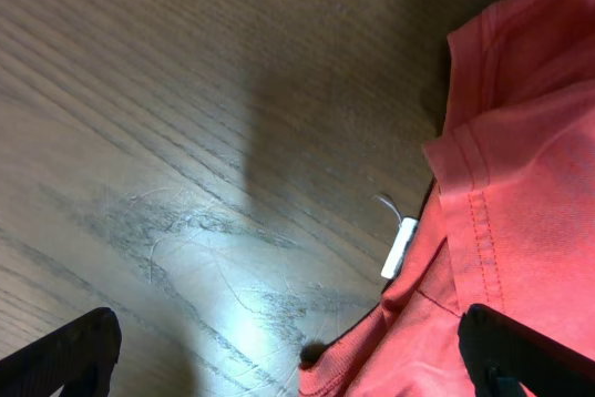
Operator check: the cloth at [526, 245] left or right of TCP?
Right
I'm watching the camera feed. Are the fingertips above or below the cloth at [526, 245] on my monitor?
Below
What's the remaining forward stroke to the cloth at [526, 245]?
0.052m
